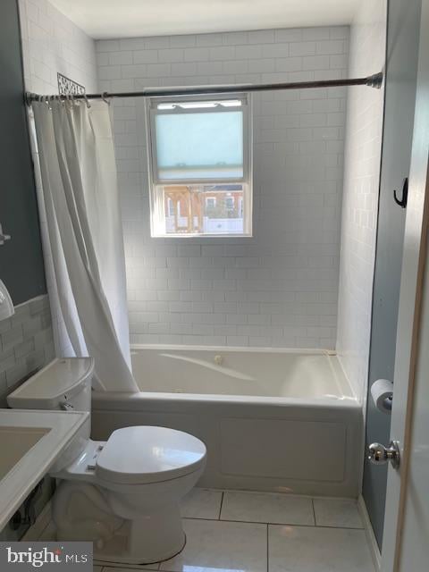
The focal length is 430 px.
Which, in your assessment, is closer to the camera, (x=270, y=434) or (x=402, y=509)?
(x=402, y=509)

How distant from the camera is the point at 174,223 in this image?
3.22 meters

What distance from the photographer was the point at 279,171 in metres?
2.99

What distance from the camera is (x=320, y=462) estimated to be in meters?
2.25

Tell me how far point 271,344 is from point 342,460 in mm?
1132

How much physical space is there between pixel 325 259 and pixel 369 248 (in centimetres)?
100

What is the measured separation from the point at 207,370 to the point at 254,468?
98cm

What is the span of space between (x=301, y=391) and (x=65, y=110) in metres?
2.20

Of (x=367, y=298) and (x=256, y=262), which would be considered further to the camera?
(x=256, y=262)

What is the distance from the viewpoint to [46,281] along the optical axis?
2.22 m

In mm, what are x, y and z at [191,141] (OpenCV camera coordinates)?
(-164, -1041, 3074)

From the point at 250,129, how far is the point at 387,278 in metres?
1.71

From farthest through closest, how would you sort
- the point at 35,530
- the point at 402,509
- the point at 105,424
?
1. the point at 105,424
2. the point at 35,530
3. the point at 402,509

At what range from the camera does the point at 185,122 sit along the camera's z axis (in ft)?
10.0

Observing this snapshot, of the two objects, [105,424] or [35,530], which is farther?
[105,424]

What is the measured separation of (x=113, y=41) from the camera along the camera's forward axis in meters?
2.96

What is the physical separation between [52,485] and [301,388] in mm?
1626

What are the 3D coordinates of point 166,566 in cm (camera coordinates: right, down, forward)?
(-21, 123, 187)

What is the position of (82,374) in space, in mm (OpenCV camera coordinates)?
(-616, 415, 1990)

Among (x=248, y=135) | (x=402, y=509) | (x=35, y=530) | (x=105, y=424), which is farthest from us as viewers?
(x=248, y=135)

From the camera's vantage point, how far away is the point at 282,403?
2.21m

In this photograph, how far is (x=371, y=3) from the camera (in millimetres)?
2117

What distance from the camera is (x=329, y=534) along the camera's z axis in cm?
203
